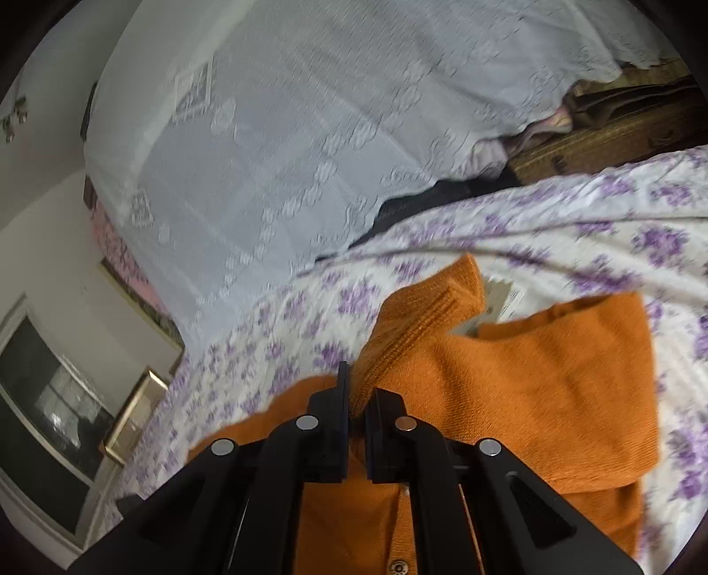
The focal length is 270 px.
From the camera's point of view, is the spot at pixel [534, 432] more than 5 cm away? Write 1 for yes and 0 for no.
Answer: 1
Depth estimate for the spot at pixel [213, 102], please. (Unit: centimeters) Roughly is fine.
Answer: 43 cm
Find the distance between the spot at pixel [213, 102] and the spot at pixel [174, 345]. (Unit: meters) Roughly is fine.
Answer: 1.53 m
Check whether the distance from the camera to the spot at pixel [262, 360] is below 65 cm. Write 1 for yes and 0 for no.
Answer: 1
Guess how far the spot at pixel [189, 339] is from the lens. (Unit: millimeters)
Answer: 879 mm
